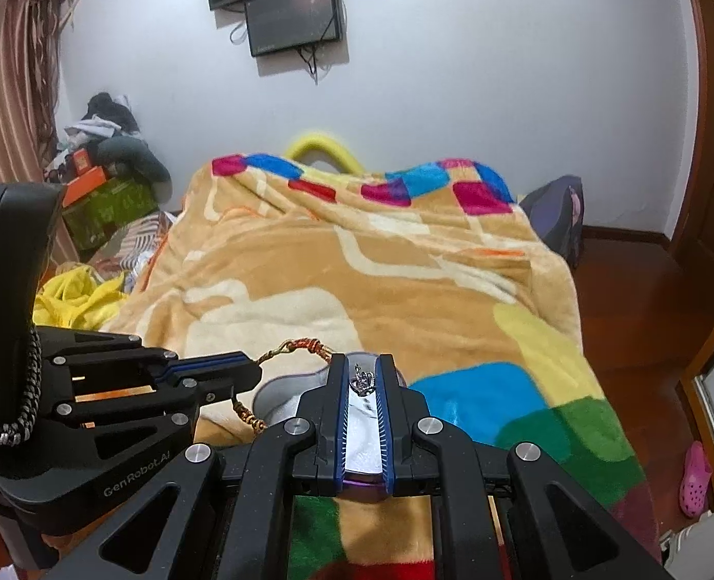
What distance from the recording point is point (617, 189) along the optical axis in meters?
1.188

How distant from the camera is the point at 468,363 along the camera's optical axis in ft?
0.774

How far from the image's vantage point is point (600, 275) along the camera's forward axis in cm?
117.4

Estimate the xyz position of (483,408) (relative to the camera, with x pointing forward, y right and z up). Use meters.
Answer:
(0.202, 0.090, -0.084)

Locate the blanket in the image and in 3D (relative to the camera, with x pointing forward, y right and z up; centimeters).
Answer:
[391, 281], at (32.5, 3.6, 0.9)

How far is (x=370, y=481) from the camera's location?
0.143 meters

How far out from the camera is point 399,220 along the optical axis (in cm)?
61.7

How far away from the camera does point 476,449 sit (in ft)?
0.227

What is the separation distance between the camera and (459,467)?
6.2 cm

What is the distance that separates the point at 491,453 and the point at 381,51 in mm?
1411

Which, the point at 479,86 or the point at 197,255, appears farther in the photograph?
the point at 479,86

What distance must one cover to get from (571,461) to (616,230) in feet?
5.997

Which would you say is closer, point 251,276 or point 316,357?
point 316,357

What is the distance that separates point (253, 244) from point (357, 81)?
3.705 ft

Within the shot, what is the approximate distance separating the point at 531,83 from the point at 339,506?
1.522m

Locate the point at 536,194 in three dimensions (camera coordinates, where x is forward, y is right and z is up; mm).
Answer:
(1216, 805, 425)

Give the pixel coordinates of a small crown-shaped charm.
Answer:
[364,383]

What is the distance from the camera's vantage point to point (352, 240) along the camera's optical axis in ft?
1.238

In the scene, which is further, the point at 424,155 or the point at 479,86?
the point at 424,155
